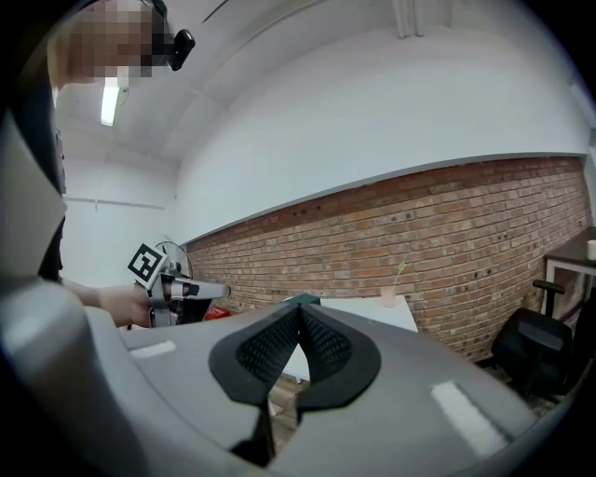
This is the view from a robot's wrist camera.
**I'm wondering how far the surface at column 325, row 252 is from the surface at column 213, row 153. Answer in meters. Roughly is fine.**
1.77

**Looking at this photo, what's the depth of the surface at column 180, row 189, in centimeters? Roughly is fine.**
206

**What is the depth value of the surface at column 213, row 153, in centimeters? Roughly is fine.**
144

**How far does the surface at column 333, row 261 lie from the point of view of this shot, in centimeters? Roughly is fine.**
89

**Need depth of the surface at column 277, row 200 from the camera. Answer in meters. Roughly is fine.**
0.94

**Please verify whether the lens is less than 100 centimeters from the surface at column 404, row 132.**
Yep

